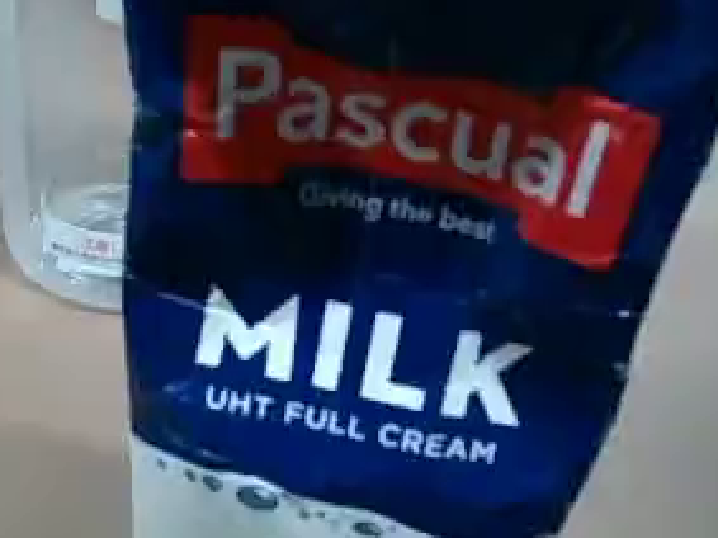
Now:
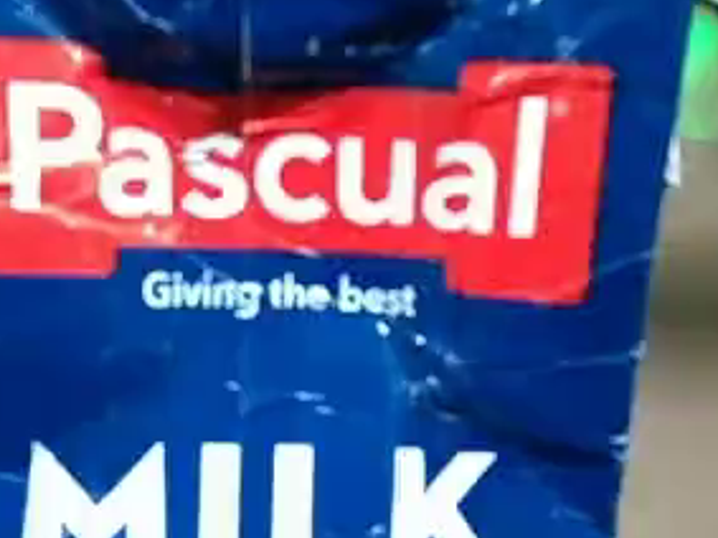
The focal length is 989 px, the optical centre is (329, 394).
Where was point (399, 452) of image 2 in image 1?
moved
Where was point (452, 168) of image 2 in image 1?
moved
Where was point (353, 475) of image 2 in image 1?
moved
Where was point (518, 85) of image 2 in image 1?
moved
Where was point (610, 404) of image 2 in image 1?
moved
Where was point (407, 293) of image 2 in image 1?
moved
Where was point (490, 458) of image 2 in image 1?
moved
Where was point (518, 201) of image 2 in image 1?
moved
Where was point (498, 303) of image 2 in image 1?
moved
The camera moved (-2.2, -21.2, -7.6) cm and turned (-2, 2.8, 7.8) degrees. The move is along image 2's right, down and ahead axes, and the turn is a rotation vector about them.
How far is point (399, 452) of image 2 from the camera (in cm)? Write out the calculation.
Same point in image 1: it moved, so can't triangulate
Estimated depth ≈ 7.8 cm
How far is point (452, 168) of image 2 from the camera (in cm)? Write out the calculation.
Same point in image 1: it moved, so can't triangulate
Estimated depth ≈ 7.3 cm
